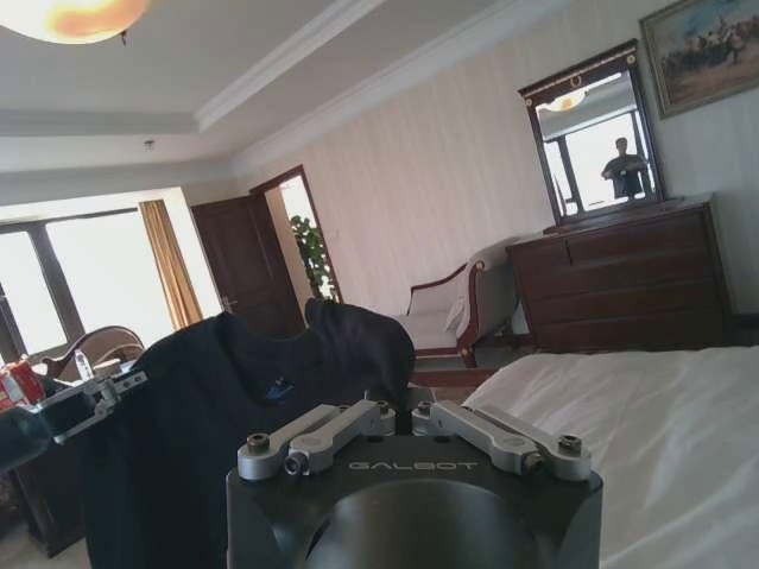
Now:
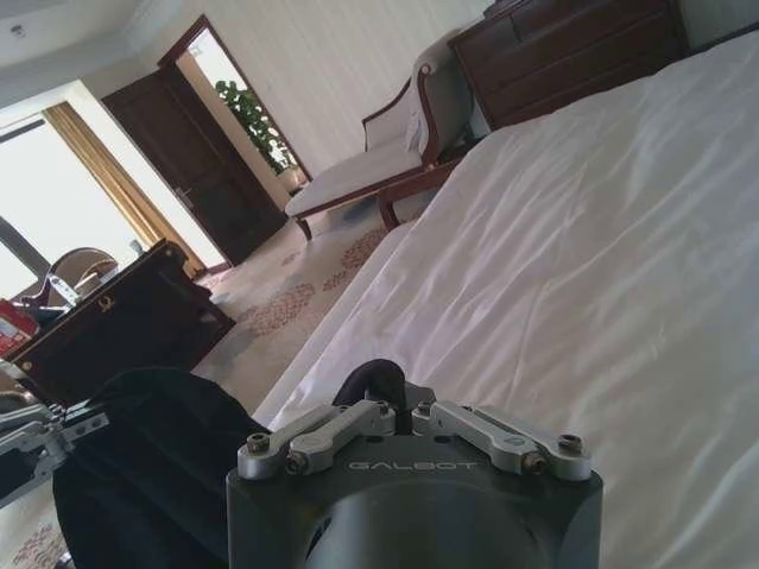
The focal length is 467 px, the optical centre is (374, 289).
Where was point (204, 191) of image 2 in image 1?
[248, 306]
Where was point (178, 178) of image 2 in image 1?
[229, 289]
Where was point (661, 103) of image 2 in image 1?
[695, 391]
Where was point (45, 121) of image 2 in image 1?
[138, 210]
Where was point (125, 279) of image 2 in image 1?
hidden
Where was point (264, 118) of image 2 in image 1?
[323, 255]
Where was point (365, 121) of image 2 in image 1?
[413, 289]
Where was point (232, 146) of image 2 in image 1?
[287, 273]
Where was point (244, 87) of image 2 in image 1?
[315, 226]
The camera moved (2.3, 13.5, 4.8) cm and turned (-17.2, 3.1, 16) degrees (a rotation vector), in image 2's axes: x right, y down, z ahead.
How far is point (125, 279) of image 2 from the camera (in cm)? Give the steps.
Match in image 1: hidden, so can't triangulate
Estimated depth ≈ 301.1 cm
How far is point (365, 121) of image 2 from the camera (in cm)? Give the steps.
Match in image 1: (413, 289)
Lens distortion: small
Without the rotation = (413, 289) rotated by (17.2, -3.1, -16) degrees = (367, 139)
Disparity in y = 139 − 121 = 18 px
Pixels from centre = 139 − 289 = -150 px
Depth = (focal length × move down − pixels from centre × move ahead) / disparity = (467 × 13.5 − (-150) × 4.8) / 18 = (6304.5 − (-720)) / 18 = 7024.5 / 18 = 390.2 cm
